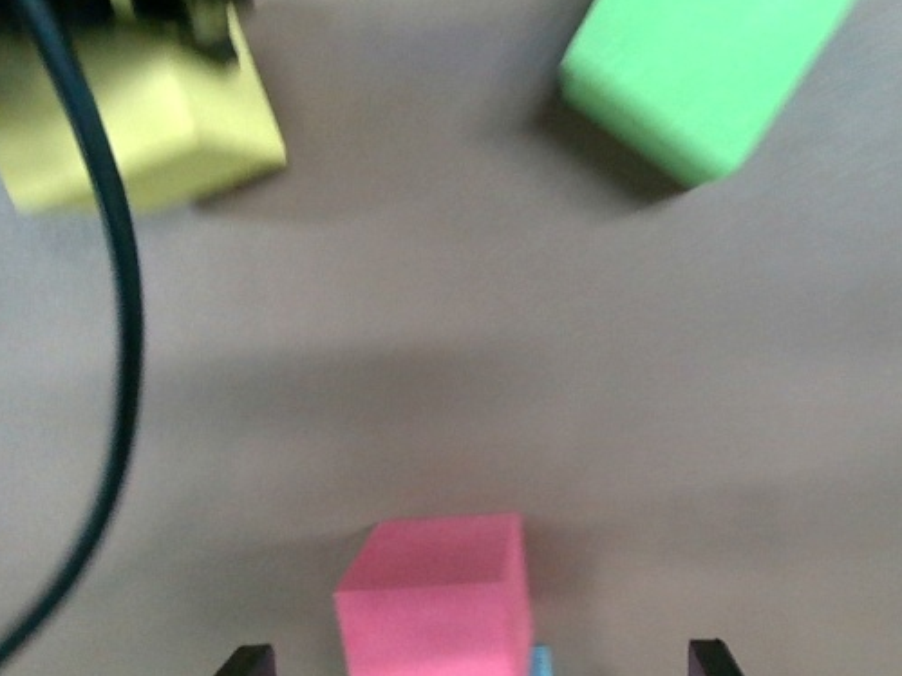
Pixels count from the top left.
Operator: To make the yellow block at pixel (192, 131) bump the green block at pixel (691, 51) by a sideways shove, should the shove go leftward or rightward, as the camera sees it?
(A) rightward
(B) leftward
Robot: A
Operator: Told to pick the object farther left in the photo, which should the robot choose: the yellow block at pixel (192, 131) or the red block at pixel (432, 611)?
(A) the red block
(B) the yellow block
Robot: B
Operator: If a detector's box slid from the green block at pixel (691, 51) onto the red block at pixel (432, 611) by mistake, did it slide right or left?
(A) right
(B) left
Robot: B
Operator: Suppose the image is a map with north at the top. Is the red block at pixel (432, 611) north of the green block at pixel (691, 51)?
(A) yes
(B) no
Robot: B
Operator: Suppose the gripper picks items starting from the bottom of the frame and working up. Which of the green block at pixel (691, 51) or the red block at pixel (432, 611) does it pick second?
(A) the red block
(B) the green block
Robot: B
